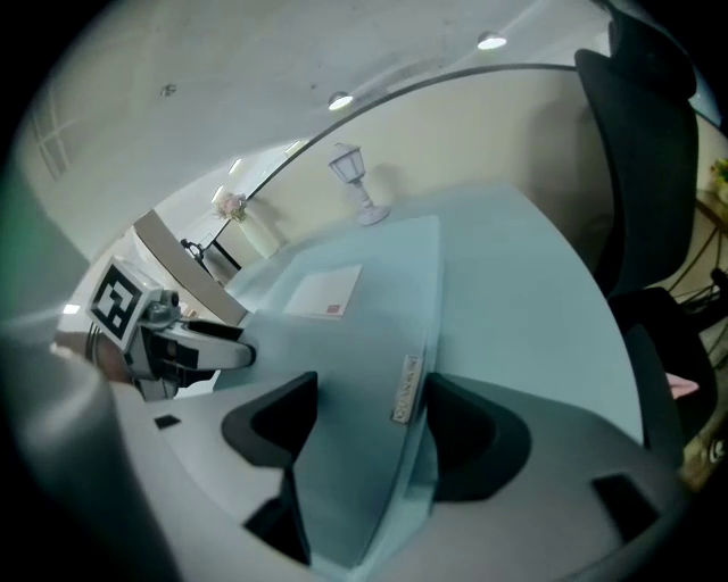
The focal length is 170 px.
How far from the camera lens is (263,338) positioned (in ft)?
0.464

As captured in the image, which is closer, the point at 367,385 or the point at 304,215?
the point at 367,385

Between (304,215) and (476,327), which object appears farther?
(304,215)

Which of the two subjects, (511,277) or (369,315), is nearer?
(369,315)

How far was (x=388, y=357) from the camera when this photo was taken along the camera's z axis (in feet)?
0.319

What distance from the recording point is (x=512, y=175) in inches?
11.84

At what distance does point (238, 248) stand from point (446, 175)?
106.3 cm

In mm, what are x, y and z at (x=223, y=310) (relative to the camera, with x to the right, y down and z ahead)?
(-341, 56, 322)

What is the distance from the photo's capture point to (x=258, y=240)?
1.960 ft

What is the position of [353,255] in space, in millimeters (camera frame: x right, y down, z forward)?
(-16, -29, 155)

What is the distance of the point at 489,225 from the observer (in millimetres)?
230

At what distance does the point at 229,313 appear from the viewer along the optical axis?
1.095 feet

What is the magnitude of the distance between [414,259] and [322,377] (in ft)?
0.349

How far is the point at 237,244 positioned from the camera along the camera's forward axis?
807mm

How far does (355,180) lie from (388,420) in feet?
1.309

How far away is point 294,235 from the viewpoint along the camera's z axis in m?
0.658

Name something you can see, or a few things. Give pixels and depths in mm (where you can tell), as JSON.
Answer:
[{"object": "small printed tag", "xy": [406, 390], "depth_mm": 82}, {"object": "black chair", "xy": [648, 171]}]

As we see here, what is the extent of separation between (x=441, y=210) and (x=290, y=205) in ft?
1.675
